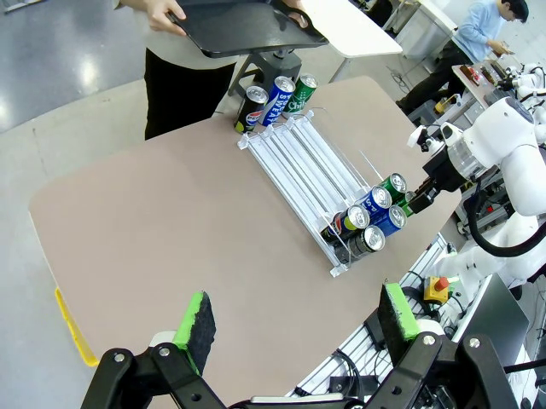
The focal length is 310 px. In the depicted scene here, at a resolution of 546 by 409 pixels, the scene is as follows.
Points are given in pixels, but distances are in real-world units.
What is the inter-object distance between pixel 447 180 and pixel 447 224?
209.7cm

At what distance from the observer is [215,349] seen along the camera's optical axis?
1.670 feet

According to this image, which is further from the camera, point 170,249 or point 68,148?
point 68,148

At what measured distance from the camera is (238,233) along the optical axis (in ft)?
2.041

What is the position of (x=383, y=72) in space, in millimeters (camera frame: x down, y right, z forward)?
(-1425, 1163, 2889)

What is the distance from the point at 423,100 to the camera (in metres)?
2.305

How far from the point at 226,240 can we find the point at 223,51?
37.9cm

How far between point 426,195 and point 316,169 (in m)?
0.290

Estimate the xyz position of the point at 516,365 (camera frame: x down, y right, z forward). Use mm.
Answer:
(349, 541, 462)

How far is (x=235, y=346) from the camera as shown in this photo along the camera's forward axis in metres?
0.525

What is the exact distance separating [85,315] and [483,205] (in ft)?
9.135

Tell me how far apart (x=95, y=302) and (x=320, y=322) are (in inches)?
17.29

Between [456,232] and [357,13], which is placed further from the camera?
[456,232]

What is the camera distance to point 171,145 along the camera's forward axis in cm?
64.7

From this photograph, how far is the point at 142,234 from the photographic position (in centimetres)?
54.7

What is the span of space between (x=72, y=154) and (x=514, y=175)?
179.3cm

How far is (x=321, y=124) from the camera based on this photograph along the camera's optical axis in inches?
33.47

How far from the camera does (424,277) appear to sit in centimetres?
95.9

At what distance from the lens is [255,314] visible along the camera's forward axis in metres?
0.564

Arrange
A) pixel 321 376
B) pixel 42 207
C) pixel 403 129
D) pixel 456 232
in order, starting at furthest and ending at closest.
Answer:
pixel 456 232 → pixel 403 129 → pixel 321 376 → pixel 42 207

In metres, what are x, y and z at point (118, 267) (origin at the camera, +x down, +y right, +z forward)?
(0.108, -0.279, 0.504)

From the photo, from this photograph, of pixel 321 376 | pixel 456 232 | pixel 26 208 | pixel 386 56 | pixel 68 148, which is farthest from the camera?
pixel 386 56

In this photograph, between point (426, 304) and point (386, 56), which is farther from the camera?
point (386, 56)
